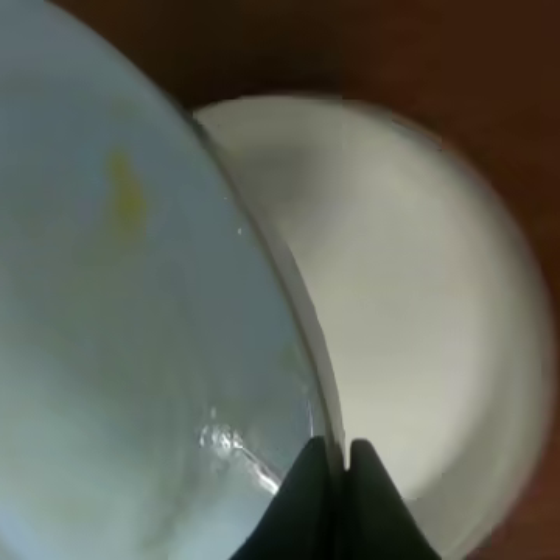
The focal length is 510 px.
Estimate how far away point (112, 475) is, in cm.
12.7
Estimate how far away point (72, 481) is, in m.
0.132
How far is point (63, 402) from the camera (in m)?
0.128
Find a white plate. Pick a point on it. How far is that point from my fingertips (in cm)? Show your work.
Where the fingertips would meet: at (336, 463), depth ≈ 9.5 cm
White plate: at (420, 313), depth ≈ 19.2 cm
Ahead = object depth - fingertip depth = 19.2 - 9.5 = 9.7 cm
Right of the fingertips ≈ 3.2 cm
Down from the fingertips ≈ -2.1 cm
Straight-line distance = √(ahead² + right² + down²) = √(9.7² + 3.2² + (-2.1)²) = 10.4 cm
